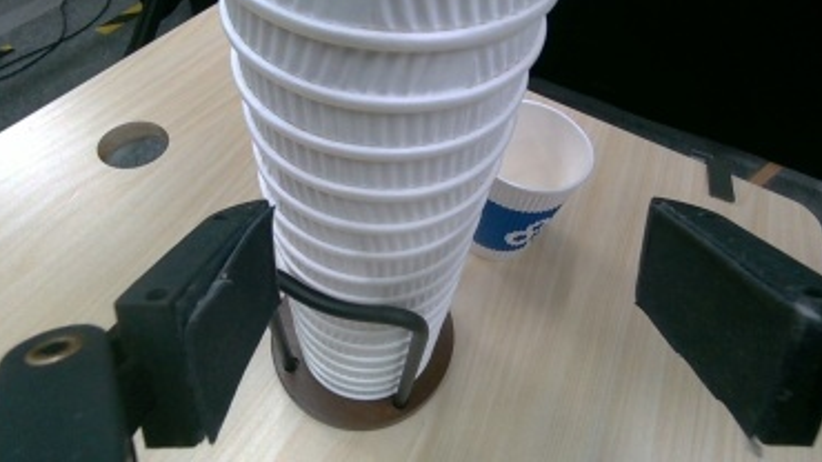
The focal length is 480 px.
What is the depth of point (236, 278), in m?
0.079
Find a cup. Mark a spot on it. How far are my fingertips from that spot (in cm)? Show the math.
Where the fingertips would meet: pixel (455, 223), depth ≈ 11.2 cm
Cup: pixel (547, 167), depth ≈ 31.7 cm
Forward = object depth - fingertip depth = 31.7 - 11.2 = 20.5 cm
Right of the fingertips ≈ 8.0 cm
Down from the fingertips ≈ -2.4 cm
Distance = √(forward² + right² + down²) = √(20.5² + 8.0² + (-2.4)²) = 22.1 cm
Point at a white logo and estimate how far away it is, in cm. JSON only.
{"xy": [520, 236], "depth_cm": 30.8}
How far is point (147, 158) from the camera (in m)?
0.379
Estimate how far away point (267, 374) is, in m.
0.271
